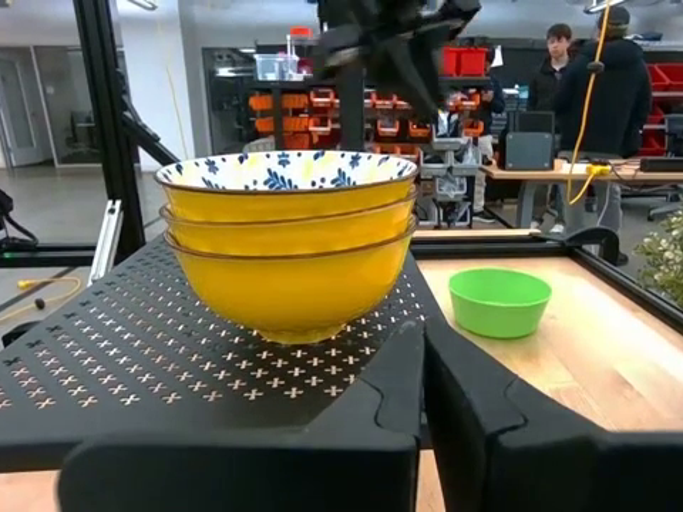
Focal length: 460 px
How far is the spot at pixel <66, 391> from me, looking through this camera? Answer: About 0.20 m.
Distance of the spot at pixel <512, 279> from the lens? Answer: About 0.59 m.
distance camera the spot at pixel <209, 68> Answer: About 4.53 m.
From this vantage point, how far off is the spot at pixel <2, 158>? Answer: About 4.63 m.
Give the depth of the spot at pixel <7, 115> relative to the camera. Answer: About 4.54 m.
